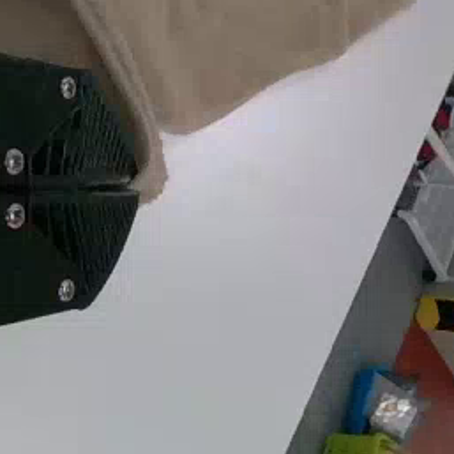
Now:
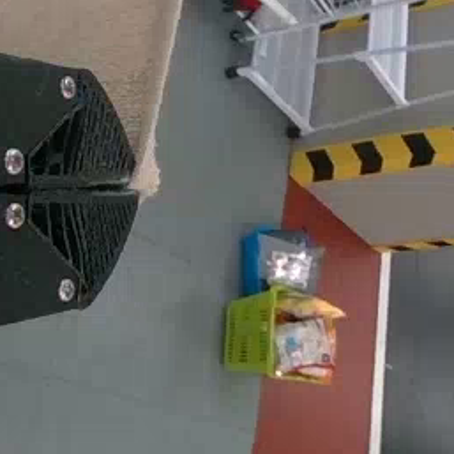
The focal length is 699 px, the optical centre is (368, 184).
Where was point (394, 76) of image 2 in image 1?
out of view
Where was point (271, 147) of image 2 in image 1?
[404, 287]
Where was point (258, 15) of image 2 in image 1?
[431, 165]
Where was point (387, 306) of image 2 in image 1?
out of view
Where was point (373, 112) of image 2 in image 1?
out of view
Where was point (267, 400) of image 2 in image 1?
out of view
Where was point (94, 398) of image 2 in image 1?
out of view
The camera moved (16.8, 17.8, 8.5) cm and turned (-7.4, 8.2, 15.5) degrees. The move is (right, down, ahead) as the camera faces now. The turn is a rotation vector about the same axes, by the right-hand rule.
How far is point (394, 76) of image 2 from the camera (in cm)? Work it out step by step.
In image 1: out of view, so can't triangulate
Depth: about 229.2 cm
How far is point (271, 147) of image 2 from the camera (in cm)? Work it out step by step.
In image 1: (404, 287)
Lens distortion: small
With the camera's turn undone = (404, 287) rotated by (7.4, -8.2, -15.5) degrees = (319, 197)
Disparity in y = 197 - 147 = 50 px
Pixels from centre = 197 - 184 = 13 px
Depth = (focal length * move down - pixels from centre * move ahead) / disparity = (699 * 17.8 - 13 * 8.5) / 50 = (12442.2 - 110.5) / 50 = 12331.7 / 50 = 246.6 cm
